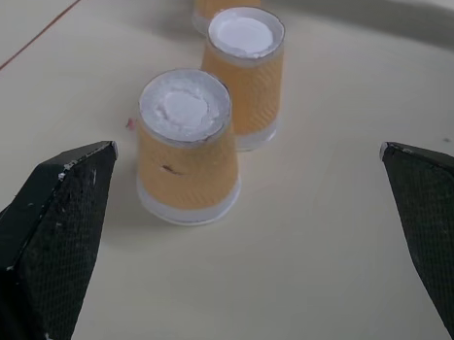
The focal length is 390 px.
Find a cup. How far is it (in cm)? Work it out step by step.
Location: (189, 176)
Edge pixels: (139, 147), (233, 147)
Apparent span = 233 - 139 = 94 px
True span: about 5.2 cm
Distance = focal length * true span / apparent span = 390 * 5.2 / 94 = 21.6 cm
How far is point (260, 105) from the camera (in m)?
0.26
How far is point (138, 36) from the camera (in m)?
0.35
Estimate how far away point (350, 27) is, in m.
0.37
